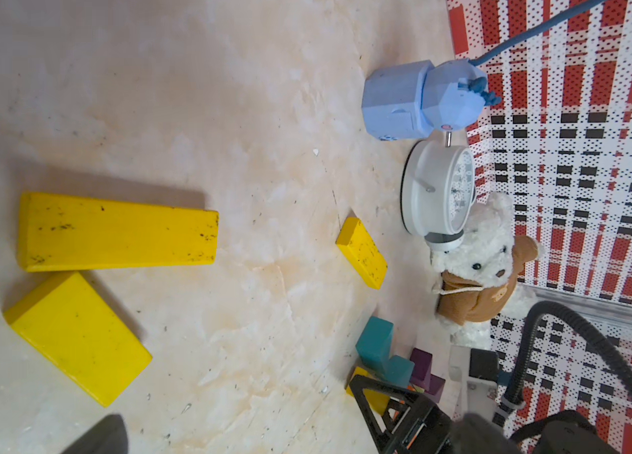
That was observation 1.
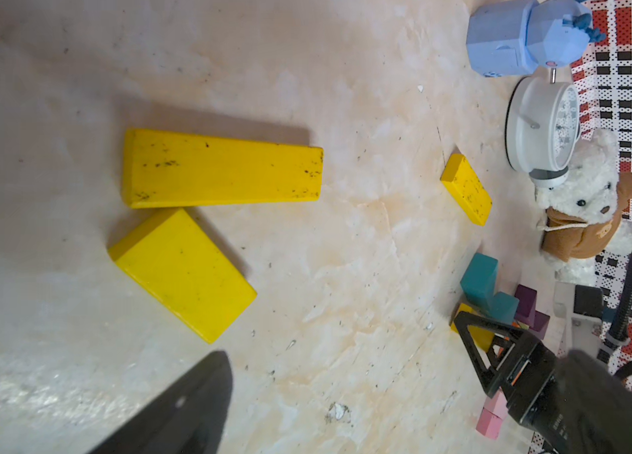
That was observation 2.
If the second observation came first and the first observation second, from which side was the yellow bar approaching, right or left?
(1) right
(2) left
1
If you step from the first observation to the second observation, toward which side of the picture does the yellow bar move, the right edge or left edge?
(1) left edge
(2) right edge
2
